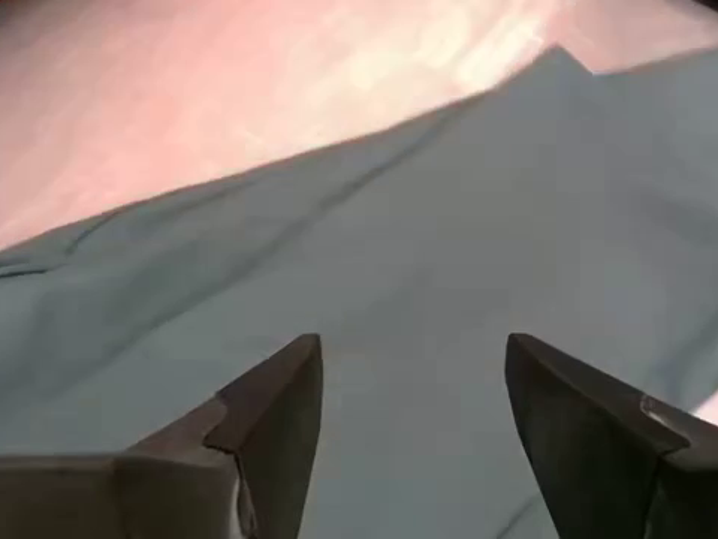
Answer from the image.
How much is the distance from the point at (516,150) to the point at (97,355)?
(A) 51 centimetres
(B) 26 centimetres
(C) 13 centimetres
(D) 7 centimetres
B
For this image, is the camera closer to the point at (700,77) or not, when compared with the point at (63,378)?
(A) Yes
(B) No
B
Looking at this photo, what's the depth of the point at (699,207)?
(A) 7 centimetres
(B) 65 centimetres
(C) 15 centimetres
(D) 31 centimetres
D
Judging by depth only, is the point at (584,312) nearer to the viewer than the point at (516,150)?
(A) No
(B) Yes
B
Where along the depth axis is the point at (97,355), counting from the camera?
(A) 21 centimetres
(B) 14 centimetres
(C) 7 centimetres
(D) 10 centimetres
A
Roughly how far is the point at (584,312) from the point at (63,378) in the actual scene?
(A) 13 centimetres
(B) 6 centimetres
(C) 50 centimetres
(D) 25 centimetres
D
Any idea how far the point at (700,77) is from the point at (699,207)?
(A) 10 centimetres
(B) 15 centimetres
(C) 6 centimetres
B
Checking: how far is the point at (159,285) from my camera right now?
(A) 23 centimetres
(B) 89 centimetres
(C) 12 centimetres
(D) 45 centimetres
A
